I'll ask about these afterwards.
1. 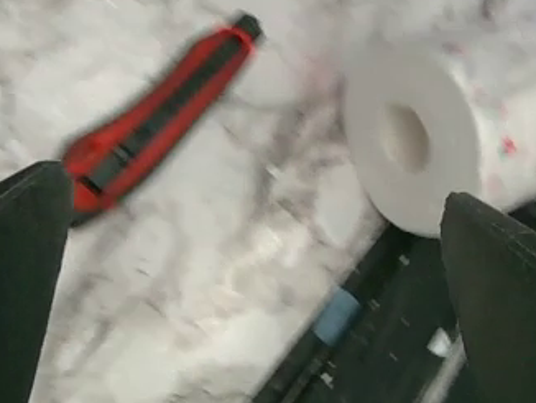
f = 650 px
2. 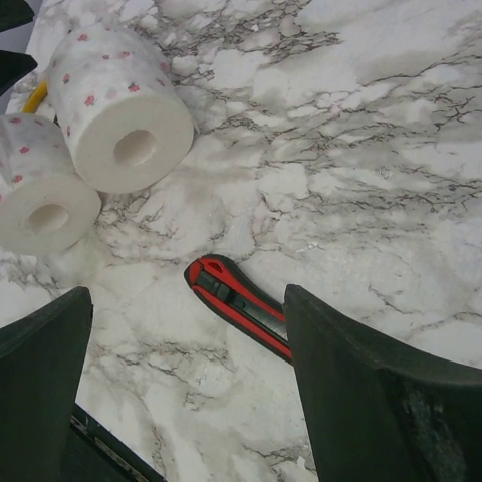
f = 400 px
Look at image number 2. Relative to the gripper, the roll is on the left.
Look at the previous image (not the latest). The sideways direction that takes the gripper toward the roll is right.
